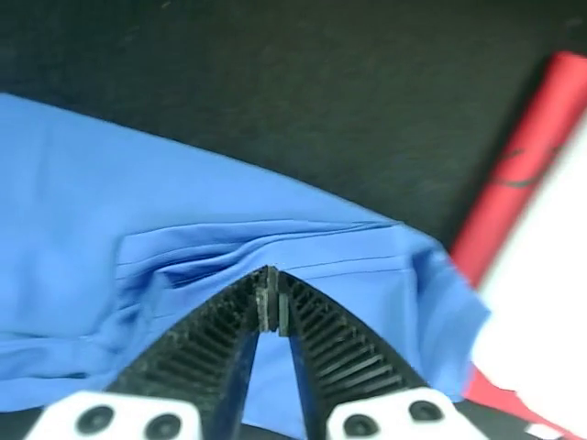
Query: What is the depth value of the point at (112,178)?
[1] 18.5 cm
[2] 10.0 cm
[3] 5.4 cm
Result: [1] 18.5 cm
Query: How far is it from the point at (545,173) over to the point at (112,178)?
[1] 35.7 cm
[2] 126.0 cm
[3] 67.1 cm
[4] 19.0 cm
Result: [4] 19.0 cm
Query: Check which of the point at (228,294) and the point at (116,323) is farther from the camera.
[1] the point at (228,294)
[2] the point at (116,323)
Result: [2] the point at (116,323)
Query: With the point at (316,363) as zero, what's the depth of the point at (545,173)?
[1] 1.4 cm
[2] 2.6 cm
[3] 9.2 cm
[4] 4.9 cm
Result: [3] 9.2 cm
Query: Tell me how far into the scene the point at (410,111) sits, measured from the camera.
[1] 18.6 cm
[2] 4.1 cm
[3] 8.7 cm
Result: [1] 18.6 cm
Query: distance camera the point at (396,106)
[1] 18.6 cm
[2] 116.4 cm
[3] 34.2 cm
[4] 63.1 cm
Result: [1] 18.6 cm
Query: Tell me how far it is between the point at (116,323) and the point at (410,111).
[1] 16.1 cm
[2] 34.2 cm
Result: [1] 16.1 cm
